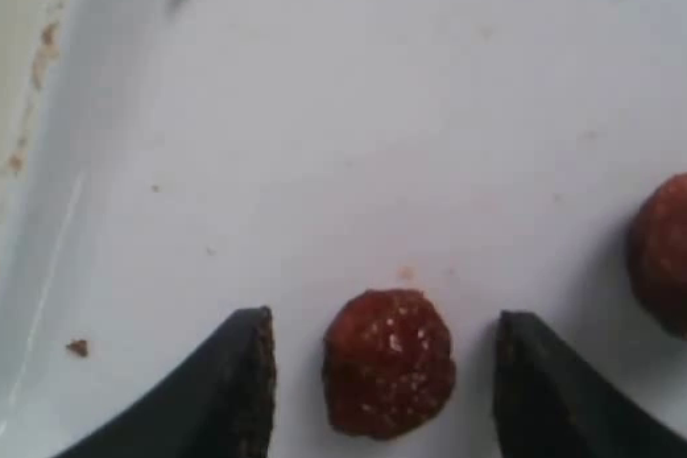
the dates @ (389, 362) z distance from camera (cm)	11.1
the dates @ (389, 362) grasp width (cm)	2.4
